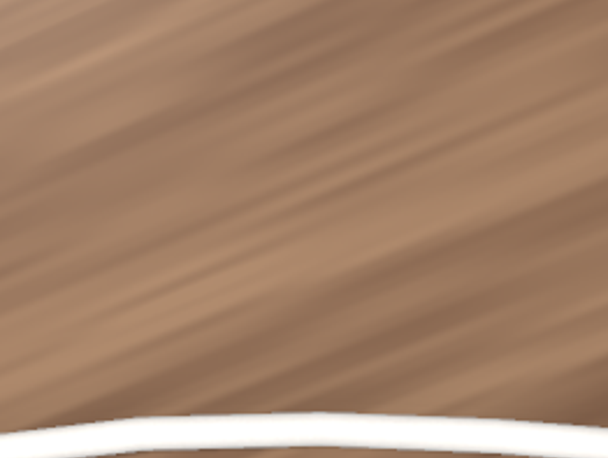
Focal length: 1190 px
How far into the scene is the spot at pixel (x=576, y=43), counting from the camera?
The camera is 6.8 in from the spot at pixel (x=576, y=43).
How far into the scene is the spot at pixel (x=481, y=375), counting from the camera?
The camera is 7.1 in from the spot at pixel (x=481, y=375).
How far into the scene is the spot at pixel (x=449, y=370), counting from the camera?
The camera is 7.1 in from the spot at pixel (x=449, y=370).
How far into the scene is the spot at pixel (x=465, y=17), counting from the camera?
The camera is 6.7 in from the spot at pixel (x=465, y=17).
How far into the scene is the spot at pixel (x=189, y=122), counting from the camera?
The camera is 6.8 in from the spot at pixel (x=189, y=122).
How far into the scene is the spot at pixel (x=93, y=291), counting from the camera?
The camera is 7.0 in from the spot at pixel (x=93, y=291).
